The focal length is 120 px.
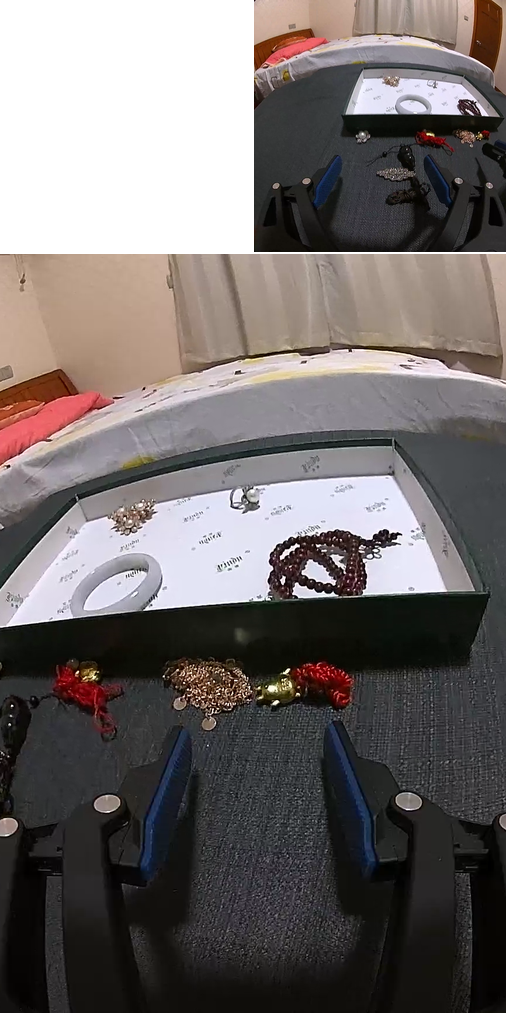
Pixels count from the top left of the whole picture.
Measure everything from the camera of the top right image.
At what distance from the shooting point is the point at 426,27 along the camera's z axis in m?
1.246

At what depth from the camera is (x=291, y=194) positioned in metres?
0.052

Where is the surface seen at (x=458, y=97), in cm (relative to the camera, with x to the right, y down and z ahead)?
(20.4, -7.5, 25.8)

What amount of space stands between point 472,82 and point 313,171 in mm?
433

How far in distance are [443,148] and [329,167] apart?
0.154 meters

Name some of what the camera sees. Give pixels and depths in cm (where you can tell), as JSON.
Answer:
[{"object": "black cord pendant", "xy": [406, 153]}, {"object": "open tray", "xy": [422, 121], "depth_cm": 16.4}, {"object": "dark tassel", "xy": [408, 194], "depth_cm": 11.1}, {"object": "counter", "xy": [286, 135], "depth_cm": 17.9}, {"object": "rhinestone clip", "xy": [395, 174], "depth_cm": 13.2}]

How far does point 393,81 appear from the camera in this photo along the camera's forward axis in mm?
291

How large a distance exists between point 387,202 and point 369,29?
2.070 m

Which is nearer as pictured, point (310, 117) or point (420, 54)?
point (310, 117)

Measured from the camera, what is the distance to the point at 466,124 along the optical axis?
0.168 m

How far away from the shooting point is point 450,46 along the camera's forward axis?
56.77 inches

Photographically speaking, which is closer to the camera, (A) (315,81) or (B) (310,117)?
(B) (310,117)

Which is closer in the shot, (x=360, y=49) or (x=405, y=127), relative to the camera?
(x=405, y=127)

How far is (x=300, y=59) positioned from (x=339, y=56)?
0.974ft

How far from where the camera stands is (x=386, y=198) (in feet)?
0.376

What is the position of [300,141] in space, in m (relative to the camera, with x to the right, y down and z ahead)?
(-0.135, 0.027, 0.170)

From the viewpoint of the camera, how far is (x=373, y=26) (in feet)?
4.531

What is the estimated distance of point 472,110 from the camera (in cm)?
21.5
